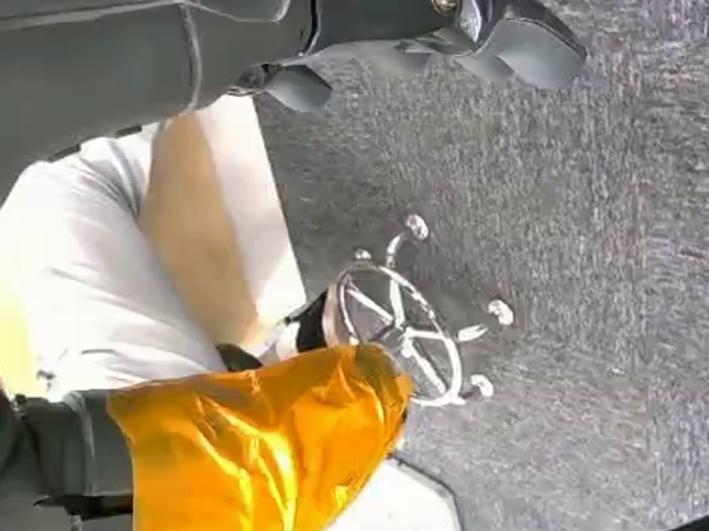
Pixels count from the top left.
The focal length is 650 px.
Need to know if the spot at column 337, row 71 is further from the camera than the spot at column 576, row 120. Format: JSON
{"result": true}
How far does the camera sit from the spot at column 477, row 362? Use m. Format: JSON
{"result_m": 1.35}
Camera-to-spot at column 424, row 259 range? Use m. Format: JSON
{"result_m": 1.31}
